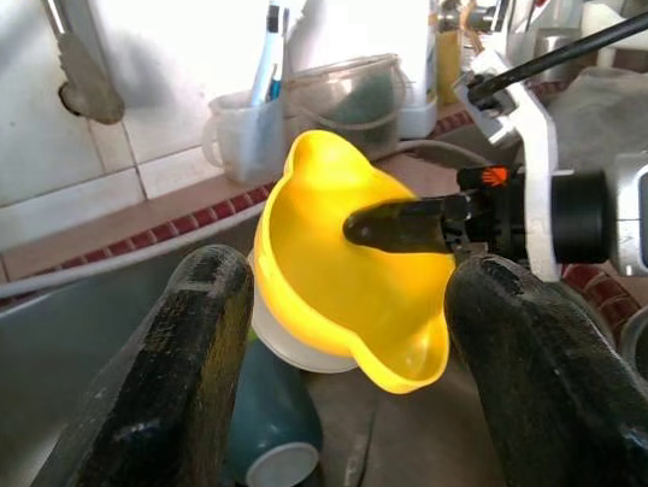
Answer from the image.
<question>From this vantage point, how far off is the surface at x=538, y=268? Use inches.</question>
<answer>Roughly 9 inches</answer>
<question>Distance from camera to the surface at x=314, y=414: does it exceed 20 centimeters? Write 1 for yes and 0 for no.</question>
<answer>1</answer>
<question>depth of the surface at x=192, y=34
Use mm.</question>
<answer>Roughly 451 millimeters</answer>
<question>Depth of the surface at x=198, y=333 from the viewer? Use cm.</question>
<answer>Roughly 7 centimeters</answer>
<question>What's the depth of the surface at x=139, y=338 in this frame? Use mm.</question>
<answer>Roughly 69 millimeters</answer>
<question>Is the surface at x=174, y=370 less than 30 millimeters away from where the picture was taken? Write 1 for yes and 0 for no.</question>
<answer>0</answer>
